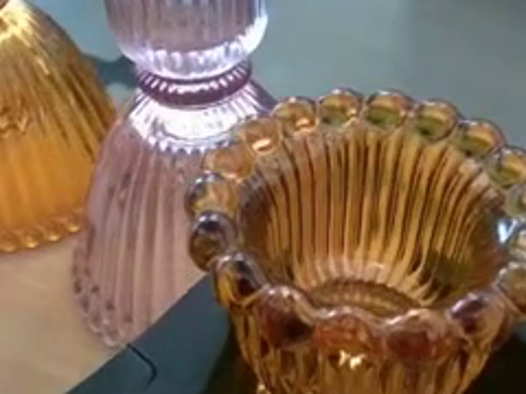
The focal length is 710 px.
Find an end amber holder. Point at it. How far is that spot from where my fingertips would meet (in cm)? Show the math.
Where the fingertips would meet: pixel (364, 292), depth ≈ 10.9 cm
End amber holder: pixel (378, 244), depth ≈ 9.4 cm
Forward = object depth − fingertip depth = 9.4 − 10.9 = -1.5 cm
Right of the fingertips ≈ 0.0 cm
Down from the fingertips ≈ -0.9 cm
Total distance = √(forward² + right² + down²) = √((-1.5)² + 0.0² + (-0.9)²) = 1.7 cm
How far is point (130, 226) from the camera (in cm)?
15.9
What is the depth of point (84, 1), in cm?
234.2
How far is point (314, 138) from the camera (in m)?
0.087
